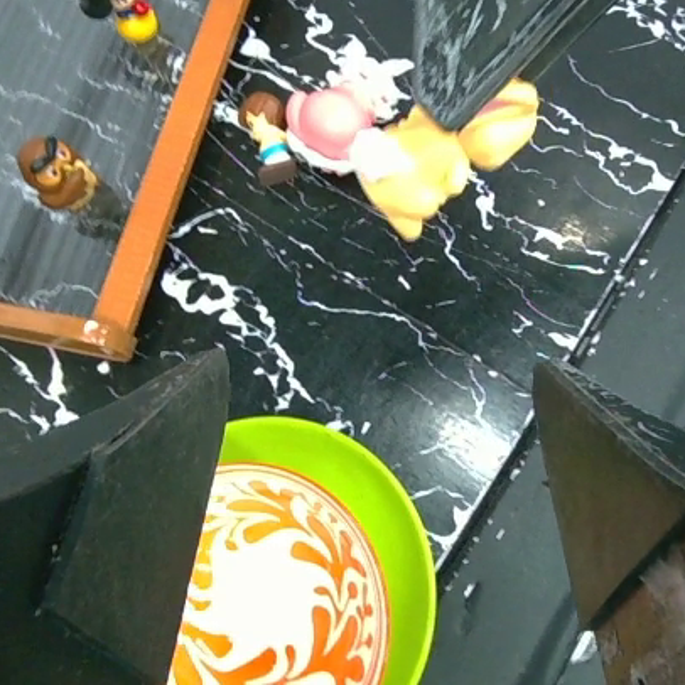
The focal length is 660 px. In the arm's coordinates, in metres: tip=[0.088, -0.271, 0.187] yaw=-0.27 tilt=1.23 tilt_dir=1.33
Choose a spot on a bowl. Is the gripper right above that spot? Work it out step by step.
Bowl: pixel (311, 449)
Where the gripper would land: (413, 458)
Error right in the image ~ -0.047 m
Error up in the image ~ 0.002 m
Image right, in the arm's axes = (cos(yaw), sin(yaw)) = (cos(-0.27), sin(-0.27)) = (0.964, -0.267)
Image up, in the arm's axes = (-sin(yaw), cos(yaw)) = (0.267, 0.964)
Move = error right * image right + error up * image up = -0.047 * (0.964, -0.267) + 0.002 * (0.267, 0.964) = (-0.045, 0.014) m
New position = tip + move = (0.088, -0.271) + (-0.045, 0.014) = (0.043, -0.257) m
Distance to move = sqrt((-0.045)**2 + 0.014**2) = 0.047 m
Lined up (within 0.02 m)? 0.047 >= 0.02, so no
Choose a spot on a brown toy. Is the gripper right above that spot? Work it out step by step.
Brown toy: pixel (262, 115)
Where the gripper would land: (413, 458)
Error right in the image ~ -0.081 m
Error up in the image ~ 0.182 m
Image right, in the arm's axes = (cos(yaw), sin(yaw)) = (cos(-0.27), sin(-0.27)) = (0.964, -0.267)
Image up, in the arm's axes = (-sin(yaw), cos(yaw)) = (0.267, 0.964)
Move = error right * image right + error up * image up = -0.081 * (0.964, -0.267) + 0.182 * (0.267, 0.964) = (-0.029, 0.197) m
New position = tip + move = (0.088, -0.271) + (-0.029, 0.197) = (0.059, -0.074) m
Distance to move = sqrt((-0.029)**2 + 0.197**2) = 0.199 m
Lined up (within 0.02 m)? 0.199 >= 0.02, so no
